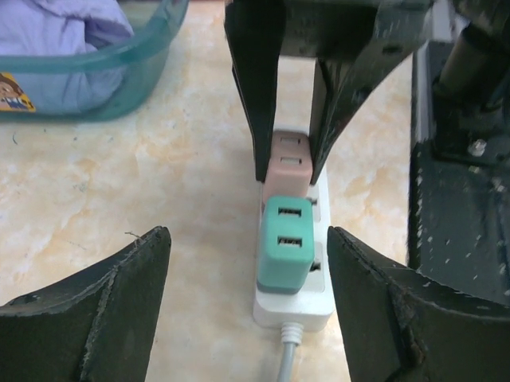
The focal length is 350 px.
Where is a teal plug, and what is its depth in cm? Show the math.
Position in the image: (287, 226)
Edges: (284, 294), (289, 197)
Apparent size = √((289 − 284)² + (294 − 197)²) = 97 px
Actual size ≈ 5.4 cm
Distance = focal length × actual size / apparent size = 350 × 5.4 / 97 = 19.5 cm
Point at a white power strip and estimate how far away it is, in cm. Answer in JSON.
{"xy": [305, 308], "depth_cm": 20.0}
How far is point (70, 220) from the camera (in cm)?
27.0
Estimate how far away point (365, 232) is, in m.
0.266
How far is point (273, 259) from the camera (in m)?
0.169
